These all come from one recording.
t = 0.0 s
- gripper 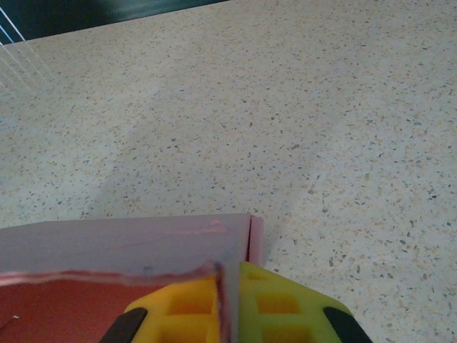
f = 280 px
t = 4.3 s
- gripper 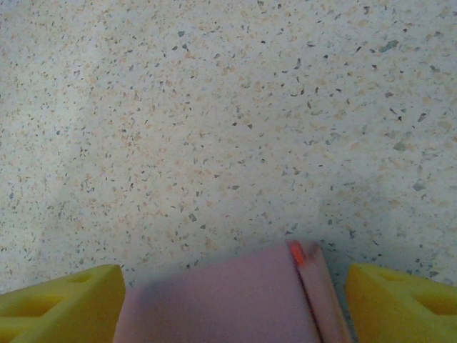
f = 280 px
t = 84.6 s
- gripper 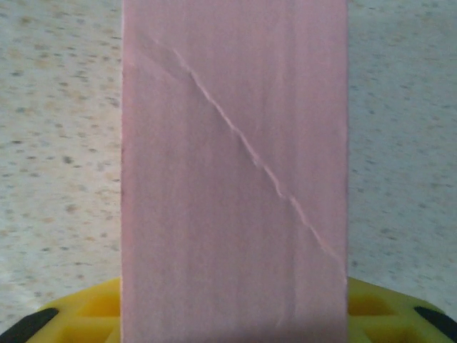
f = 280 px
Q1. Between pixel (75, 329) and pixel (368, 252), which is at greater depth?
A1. pixel (368, 252)

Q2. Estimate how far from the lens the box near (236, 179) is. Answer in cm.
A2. 4.8

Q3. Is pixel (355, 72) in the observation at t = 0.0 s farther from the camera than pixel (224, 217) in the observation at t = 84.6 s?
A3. yep

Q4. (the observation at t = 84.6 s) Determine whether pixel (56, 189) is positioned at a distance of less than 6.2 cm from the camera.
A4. nope

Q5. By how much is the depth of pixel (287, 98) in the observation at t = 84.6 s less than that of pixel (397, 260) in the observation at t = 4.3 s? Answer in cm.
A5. 6.1

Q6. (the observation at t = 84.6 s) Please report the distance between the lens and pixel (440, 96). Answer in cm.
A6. 20.2

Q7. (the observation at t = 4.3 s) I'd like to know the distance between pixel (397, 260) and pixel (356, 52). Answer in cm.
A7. 9.0

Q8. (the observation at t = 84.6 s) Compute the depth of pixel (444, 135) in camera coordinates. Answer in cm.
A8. 20.4

